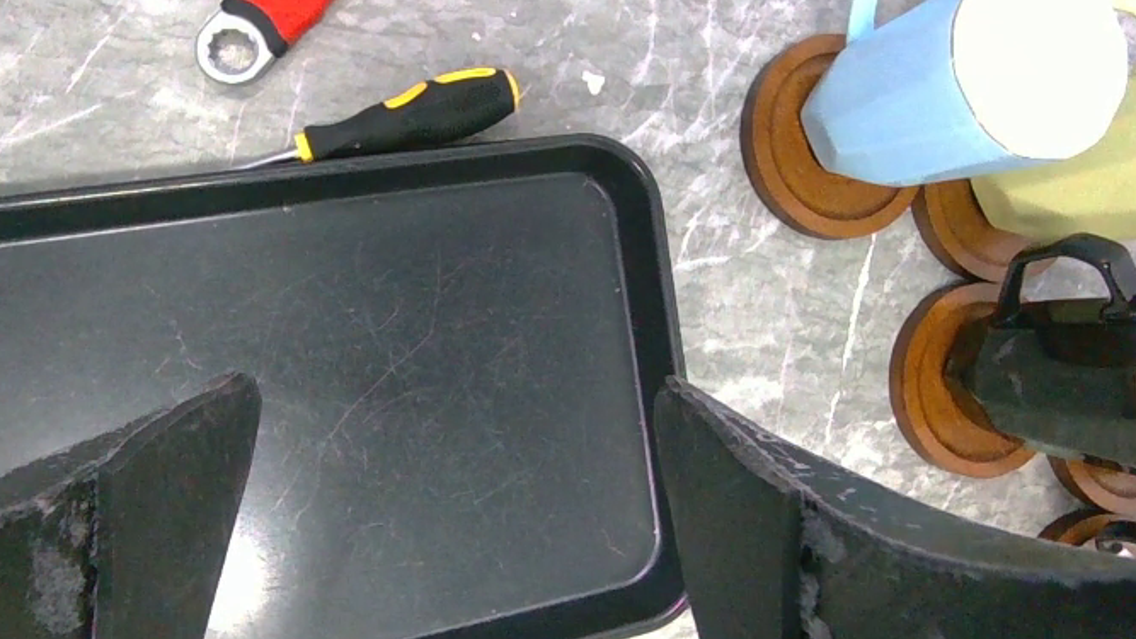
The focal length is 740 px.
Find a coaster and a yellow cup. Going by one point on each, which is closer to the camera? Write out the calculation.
Coaster: at (949, 431), depth ≈ 40.4 cm
Yellow cup: at (1124, 193), depth ≈ 32.4 cm
Comparison: 32.4 < 40.4
Closer: yellow cup
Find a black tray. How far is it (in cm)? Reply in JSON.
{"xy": [428, 287], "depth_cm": 35.4}
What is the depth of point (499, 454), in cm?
36.0
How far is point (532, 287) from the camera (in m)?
0.365
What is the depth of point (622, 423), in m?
0.374
